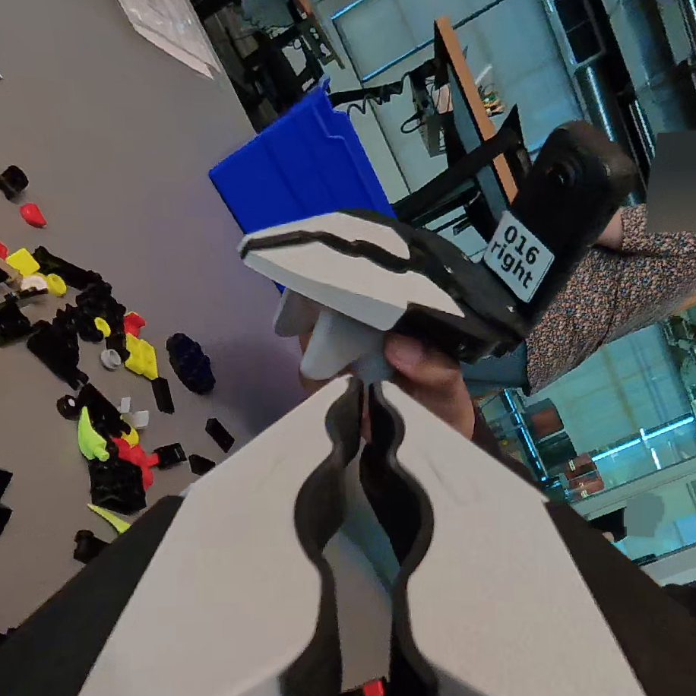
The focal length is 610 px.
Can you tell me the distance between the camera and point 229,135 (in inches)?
23.81

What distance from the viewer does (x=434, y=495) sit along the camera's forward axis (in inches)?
3.69

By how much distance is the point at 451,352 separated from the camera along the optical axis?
0.268m

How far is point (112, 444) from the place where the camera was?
0.211m

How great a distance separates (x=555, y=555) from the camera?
0.263 feet

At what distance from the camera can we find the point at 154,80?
1.544 ft

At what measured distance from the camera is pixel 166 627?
7.1 cm

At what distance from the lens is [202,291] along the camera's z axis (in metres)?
0.367

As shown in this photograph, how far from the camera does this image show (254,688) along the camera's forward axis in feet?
0.205
